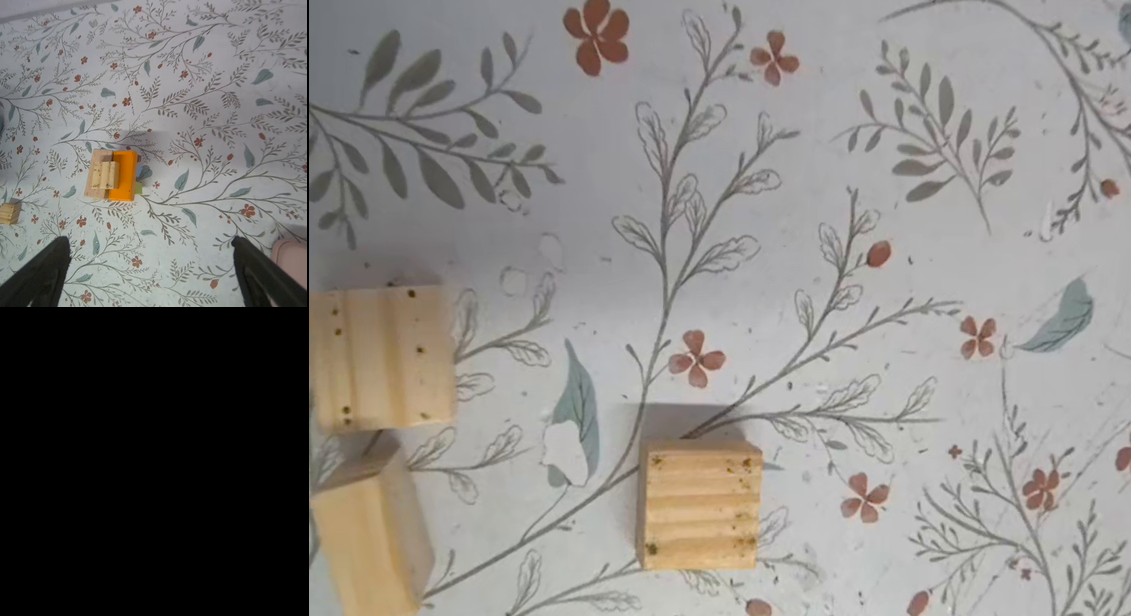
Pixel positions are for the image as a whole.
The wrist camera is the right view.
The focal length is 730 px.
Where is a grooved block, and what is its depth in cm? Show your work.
Pixel: (699, 503)
Edges: (698, 569), (702, 440)
Span in pixels = √((702 − 698)² + (569 − 440)²) = 129 px
Real span ≈ 3.1 cm
Depth = focal length × real span ÷ span in pixels = 730 × 3.1 ÷ 129 = 17.5 cm
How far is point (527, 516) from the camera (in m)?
0.191
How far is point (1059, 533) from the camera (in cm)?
22.7
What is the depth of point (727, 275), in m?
0.195
